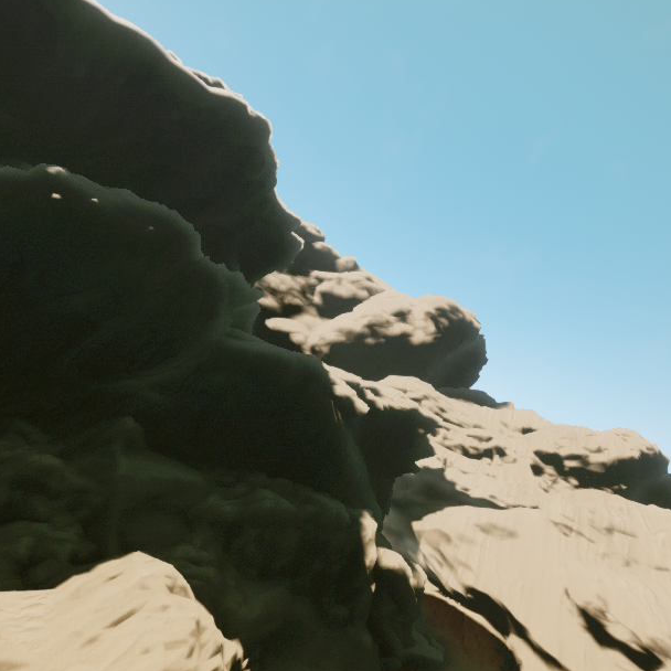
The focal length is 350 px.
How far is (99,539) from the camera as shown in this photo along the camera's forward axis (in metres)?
12.8

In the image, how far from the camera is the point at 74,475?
577 inches

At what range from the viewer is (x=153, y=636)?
8915 millimetres

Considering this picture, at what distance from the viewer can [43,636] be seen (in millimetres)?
7914

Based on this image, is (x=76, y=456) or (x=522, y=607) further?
(x=522, y=607)

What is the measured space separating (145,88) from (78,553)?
122ft

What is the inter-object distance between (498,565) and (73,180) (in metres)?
48.1

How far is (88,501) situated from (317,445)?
16338 millimetres

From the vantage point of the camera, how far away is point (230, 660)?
10753 mm

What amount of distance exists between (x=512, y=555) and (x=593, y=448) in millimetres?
26103

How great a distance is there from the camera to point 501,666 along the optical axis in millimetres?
30489

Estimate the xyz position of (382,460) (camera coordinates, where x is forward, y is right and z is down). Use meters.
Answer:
(35.80, 4.71, 12.74)

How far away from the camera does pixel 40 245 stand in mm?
16337

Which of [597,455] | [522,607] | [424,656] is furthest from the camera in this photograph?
[597,455]

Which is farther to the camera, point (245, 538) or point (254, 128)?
point (254, 128)

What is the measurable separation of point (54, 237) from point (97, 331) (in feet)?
17.5

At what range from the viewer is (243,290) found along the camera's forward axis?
1206 inches

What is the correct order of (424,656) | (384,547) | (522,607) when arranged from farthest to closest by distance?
(522,607) → (424,656) → (384,547)

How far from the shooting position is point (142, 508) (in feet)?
50.1

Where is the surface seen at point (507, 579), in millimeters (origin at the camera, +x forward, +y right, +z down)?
(35171, 17046, 24374)

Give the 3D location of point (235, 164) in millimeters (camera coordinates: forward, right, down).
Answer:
(40097, -11383, -19306)

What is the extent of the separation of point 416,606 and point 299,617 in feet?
39.8

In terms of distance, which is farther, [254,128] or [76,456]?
[254,128]
